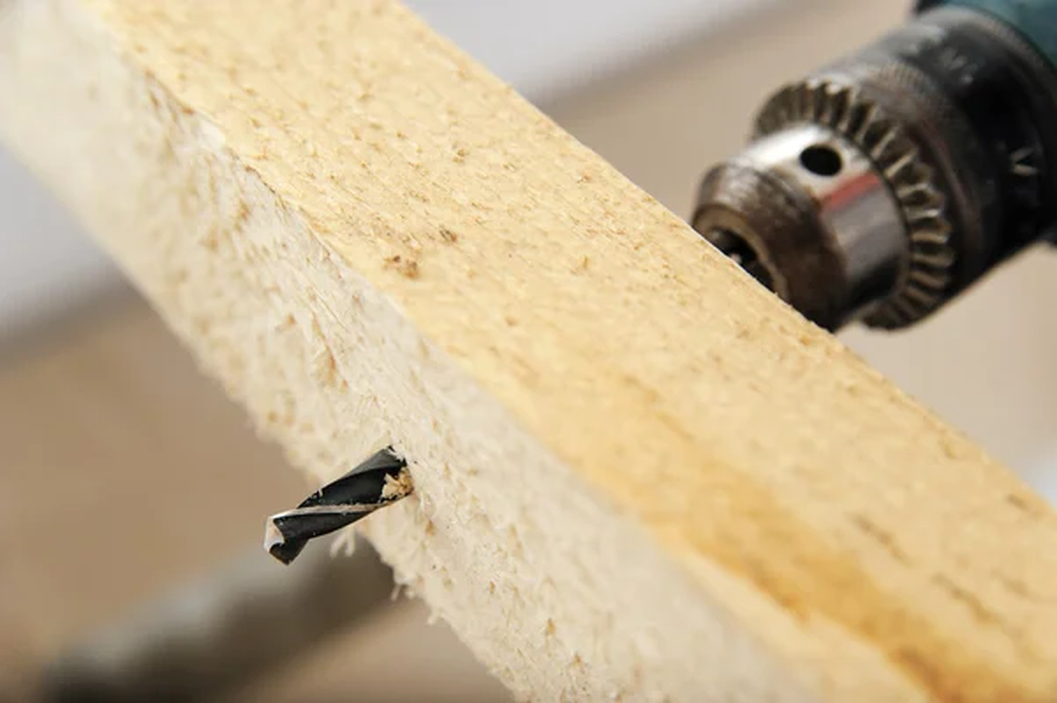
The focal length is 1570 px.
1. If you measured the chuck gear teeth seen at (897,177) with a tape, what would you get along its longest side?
~4.4 centimeters.
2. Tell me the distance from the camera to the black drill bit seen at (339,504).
~21.0 centimeters.
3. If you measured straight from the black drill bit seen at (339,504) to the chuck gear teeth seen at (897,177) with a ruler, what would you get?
~11.7 centimeters.
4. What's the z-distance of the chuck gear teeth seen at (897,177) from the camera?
~26.8 centimeters.
